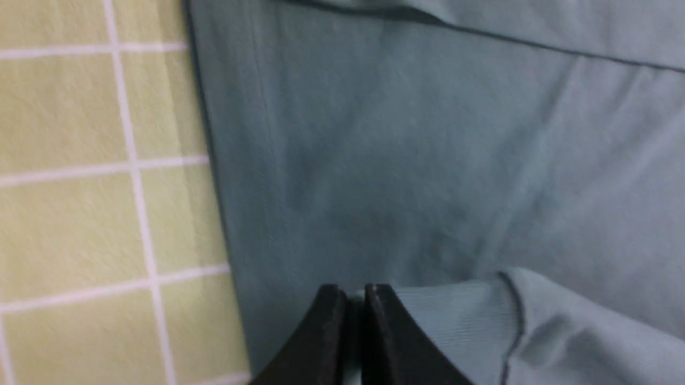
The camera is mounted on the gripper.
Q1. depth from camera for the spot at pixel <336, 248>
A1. Around 0.186 m.

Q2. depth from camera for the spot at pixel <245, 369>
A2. Around 0.176 m.

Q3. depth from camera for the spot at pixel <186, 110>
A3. Around 0.175 m.

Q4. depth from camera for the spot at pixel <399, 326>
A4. Around 0.093 m.

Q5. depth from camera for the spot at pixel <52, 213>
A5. Around 0.162 m.

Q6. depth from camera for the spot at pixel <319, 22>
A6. Around 0.188 m.

